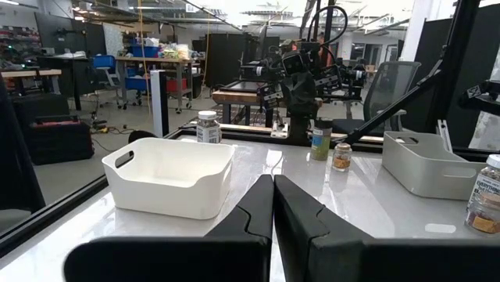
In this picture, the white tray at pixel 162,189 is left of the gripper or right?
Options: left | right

left

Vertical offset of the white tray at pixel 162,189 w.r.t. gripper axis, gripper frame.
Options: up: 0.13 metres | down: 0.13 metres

down: 0.13 metres

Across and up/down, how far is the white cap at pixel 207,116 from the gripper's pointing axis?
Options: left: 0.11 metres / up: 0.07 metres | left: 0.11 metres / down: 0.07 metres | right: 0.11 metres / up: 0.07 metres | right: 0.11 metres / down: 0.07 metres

left: 0.11 metres / down: 0.07 metres

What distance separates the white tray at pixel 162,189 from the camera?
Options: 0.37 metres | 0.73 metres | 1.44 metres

0.37 metres

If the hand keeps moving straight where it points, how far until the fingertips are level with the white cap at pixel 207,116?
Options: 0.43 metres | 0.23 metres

0.43 metres

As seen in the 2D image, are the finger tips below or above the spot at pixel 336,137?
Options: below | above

below

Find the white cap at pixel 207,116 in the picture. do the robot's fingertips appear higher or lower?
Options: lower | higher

lower

